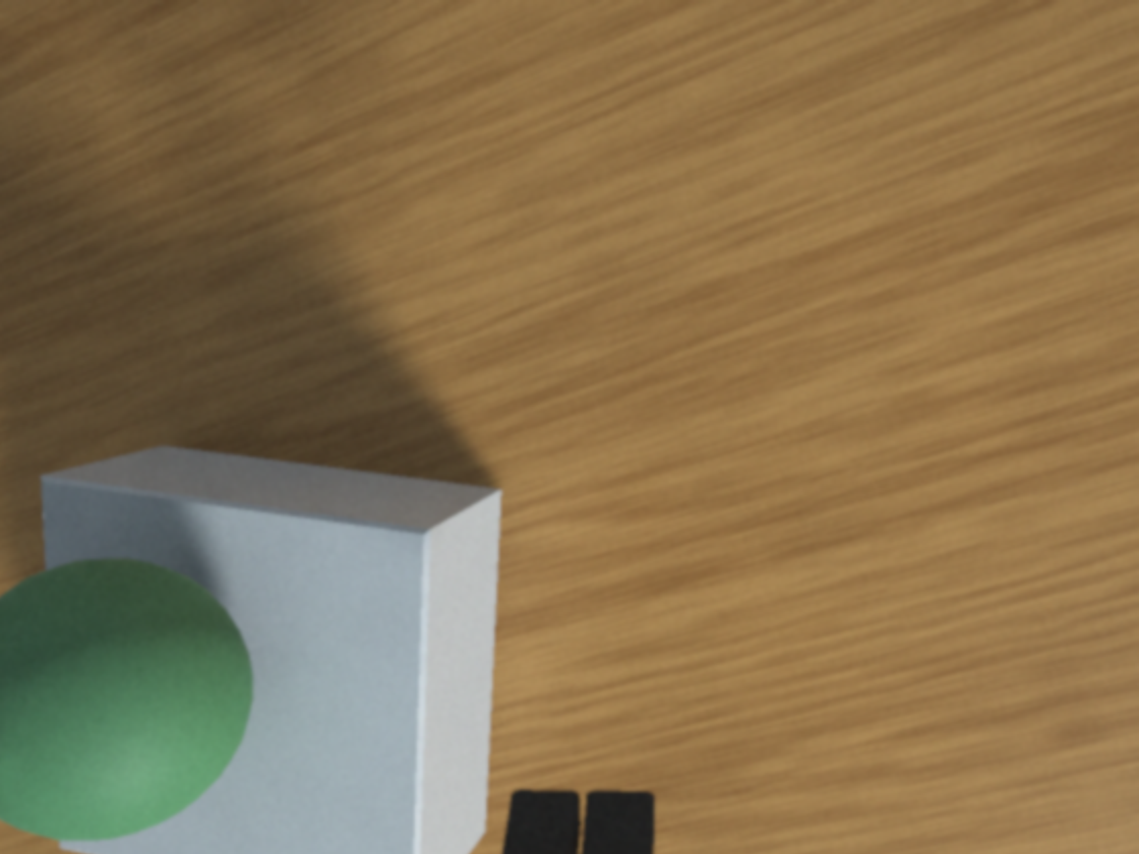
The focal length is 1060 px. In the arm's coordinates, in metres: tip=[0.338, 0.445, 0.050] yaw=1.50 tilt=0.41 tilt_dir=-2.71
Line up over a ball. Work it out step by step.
Ball: at (96, 700)
Going straight down, the gripper lands at: (668, 660)
Offset right in the picture: about -0.065 m
Offset up in the picture: about 0.015 m, ignoring height (the point only appears below the landing spot because of the viewpoint)
Picture right, in the arm's axes = (cos(yaw), sin(yaw)) = (cos(1.50), sin(1.50)) = (0.071, 0.997)
Picture up, in the arm's axes = (-sin(yaw), cos(yaw)) = (-0.997, 0.071)
Move = offset right * picture right + offset up * picture up = -0.065 * (0.071, 0.997) + 0.015 * (-0.997, 0.071) = (-0.020, -0.064) m
Goal = tip + move = (0.338, 0.445) + (-0.020, -0.064) = (0.318, 0.381) m
Length of the move = sqrt((-0.020)^2 + (-0.064)^2) = 0.067 m
Lined up already (within 0.02 m)? 0.067 >= 0.02, so no
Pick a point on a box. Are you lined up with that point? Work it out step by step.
Box: at (332, 659)
Going straight down, the gripper lands at: (668, 660)
Offset right in the picture: about -0.051 m
Offset up in the picture: about 0.008 m
Picture right, in the arm's axes = (cos(yaw), sin(yaw)) = (cos(1.50), sin(1.50)) = (0.071, 0.997)
Picture up, in the arm's axes = (-sin(yaw), cos(yaw)) = (-0.997, 0.071)
Move = offset right * picture right + offset up * picture up = -0.051 * (0.071, 0.997) + 0.008 * (-0.997, 0.071) = (-0.012, -0.050) m
Goal = tip + move = (0.338, 0.445) + (-0.012, -0.050) = (0.326, 0.395) m
Length of the move = sqrt((-0.012)^2 + (-0.050)^2) = 0.051 m
Lined up (within 0.02 m)? 0.051 >= 0.02, so no
